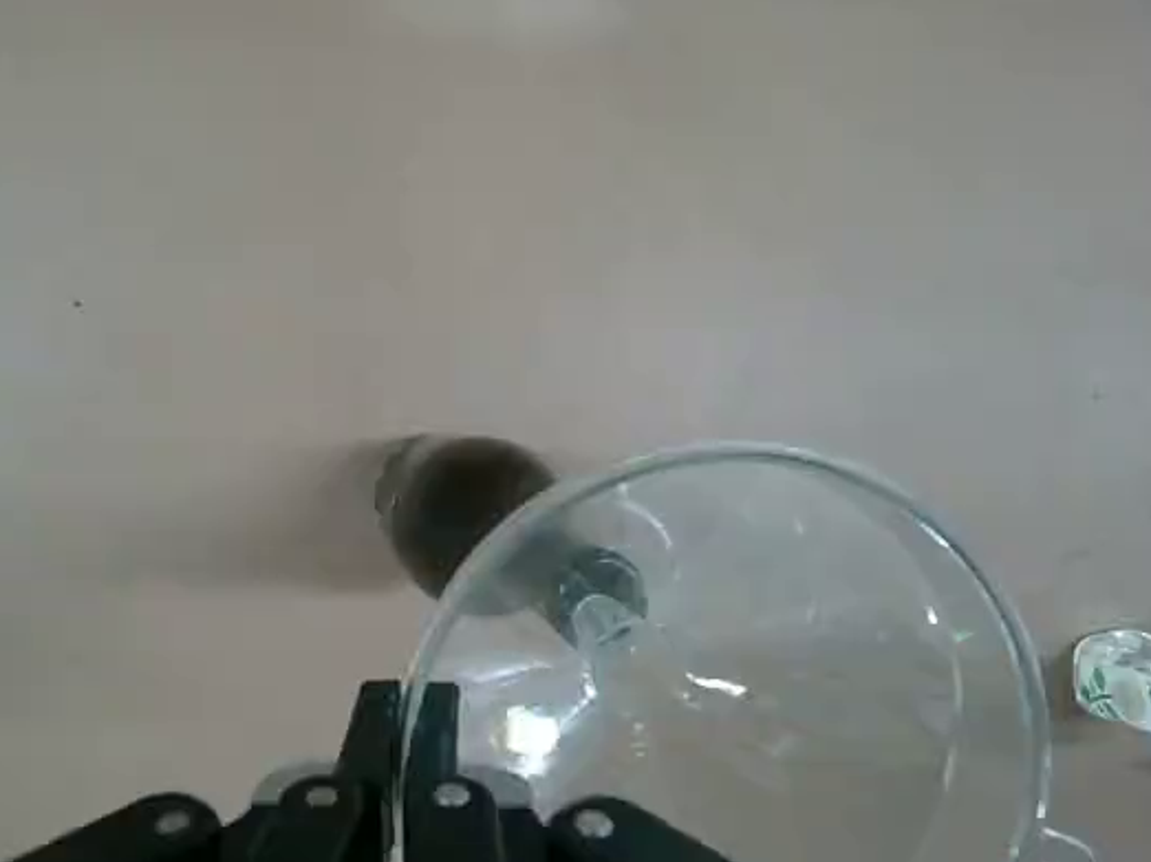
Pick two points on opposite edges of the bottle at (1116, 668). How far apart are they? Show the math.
Real span: about 6.4 cm
Edges: (1116, 629), (1116, 719)
Apparent span = 719 - 629 = 90 px
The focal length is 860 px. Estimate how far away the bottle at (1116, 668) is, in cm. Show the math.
Depth = focal length * real span / apparent span = 860 * 6.4 / 90 = 61.2 cm
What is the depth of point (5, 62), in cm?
48.6
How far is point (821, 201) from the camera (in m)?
0.573
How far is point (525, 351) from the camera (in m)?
0.542
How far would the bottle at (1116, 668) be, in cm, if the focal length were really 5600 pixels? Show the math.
Depth = focal length * real span / apparent span = 5600 * 6.4 / 90 = 398.2 cm
